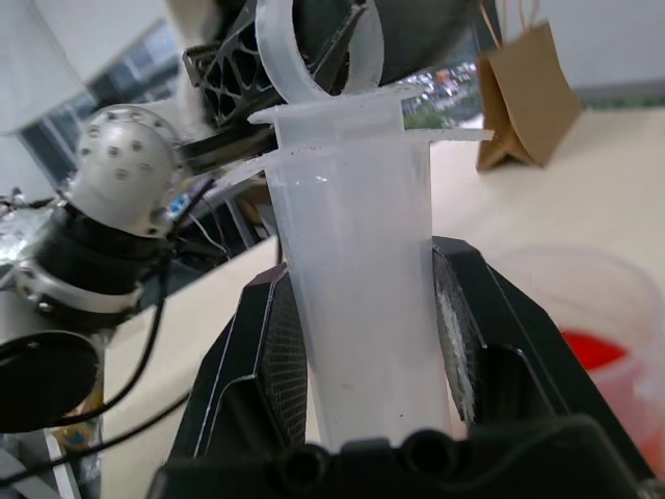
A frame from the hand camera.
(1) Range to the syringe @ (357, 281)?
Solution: 87 mm
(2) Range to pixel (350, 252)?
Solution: 85 mm
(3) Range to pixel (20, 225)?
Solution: 245 mm
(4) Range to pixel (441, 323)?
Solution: 90 mm
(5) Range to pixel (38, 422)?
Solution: 241 mm
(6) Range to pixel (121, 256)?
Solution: 237 mm
